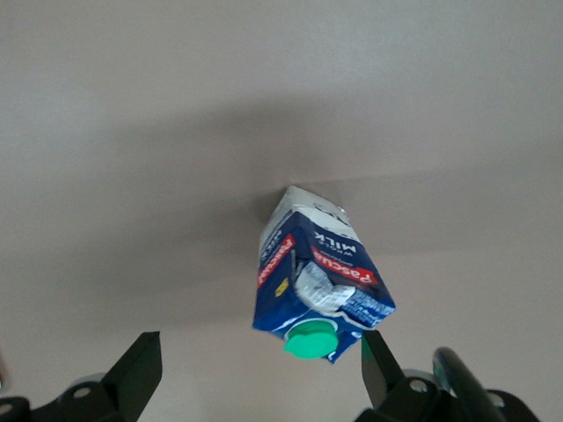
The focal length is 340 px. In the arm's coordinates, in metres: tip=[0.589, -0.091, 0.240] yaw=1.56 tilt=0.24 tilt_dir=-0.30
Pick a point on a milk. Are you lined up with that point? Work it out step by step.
Milk: pixel (315, 274)
Where the gripper would land: (278, 236)
Error right in the picture ≈ 0.027 m
Error up in the picture ≈ 0.009 m, ignoring height (the point only appears below the landing spot because of the viewpoint)
Picture right, in the arm's axes = (cos(yaw), sin(yaw)) = (cos(1.56), sin(1.56)) = (0.011, 1.000)
Picture up, in the arm's axes = (-sin(yaw), cos(yaw)) = (-1.000, 0.011)
Move = error right × picture right + error up × picture up = 0.027 × (0.011, 1.000) + 0.009 × (-1.000, 0.011) = (-0.009, 0.027) m
Target = tip + move = (0.589, -0.091) + (-0.009, 0.027) = (0.580, -0.064) m
Length of the move = √((-0.009)² + 0.027²) = 0.028 m
Lined up (within 0.02 m)? 0.028 ≥ 0.02, so no
